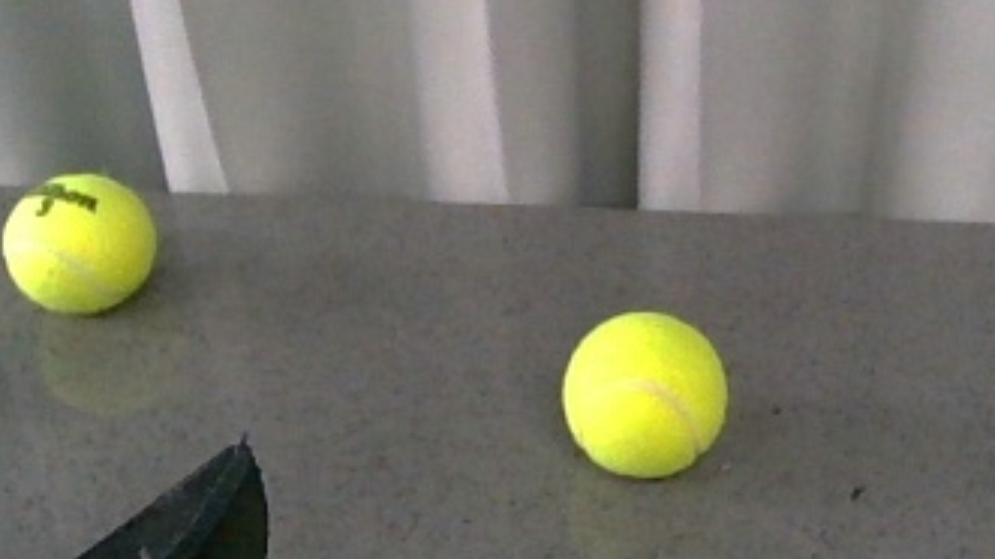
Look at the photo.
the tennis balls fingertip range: 372 mm
